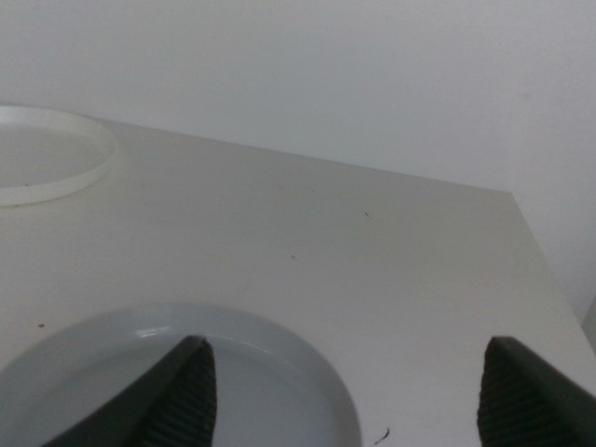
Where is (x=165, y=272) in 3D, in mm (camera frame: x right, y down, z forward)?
(-96, 36, 410)

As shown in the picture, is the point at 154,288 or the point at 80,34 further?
the point at 80,34

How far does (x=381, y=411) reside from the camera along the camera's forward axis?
318mm

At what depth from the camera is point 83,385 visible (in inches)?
11.98

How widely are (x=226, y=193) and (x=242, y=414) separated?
0.905 feet

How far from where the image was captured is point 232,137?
0.657 meters

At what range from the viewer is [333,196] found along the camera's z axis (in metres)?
0.567

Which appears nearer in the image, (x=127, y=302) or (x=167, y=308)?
(x=167, y=308)

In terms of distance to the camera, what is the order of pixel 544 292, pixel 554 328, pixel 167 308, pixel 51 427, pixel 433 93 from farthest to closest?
pixel 433 93 > pixel 544 292 > pixel 554 328 > pixel 167 308 > pixel 51 427

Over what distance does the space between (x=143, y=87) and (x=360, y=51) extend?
0.809ft

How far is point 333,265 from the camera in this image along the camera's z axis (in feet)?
1.482

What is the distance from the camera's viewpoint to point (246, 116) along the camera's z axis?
642mm

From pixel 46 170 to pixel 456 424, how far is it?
41.5cm

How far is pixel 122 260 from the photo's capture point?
41.5 cm

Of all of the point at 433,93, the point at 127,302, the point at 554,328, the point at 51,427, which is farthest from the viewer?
the point at 433,93

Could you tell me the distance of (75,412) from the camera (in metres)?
0.288

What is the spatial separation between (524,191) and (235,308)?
0.416 metres

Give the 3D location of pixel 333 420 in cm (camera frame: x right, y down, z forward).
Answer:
(1.9, 10.5, 29.9)

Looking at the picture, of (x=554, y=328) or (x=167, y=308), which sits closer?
(x=167, y=308)

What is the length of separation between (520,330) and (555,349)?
2.6cm

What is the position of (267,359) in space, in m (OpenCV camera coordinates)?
(-0.018, 0.082, 0.337)

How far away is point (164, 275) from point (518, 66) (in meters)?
0.420

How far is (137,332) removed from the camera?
0.337 meters
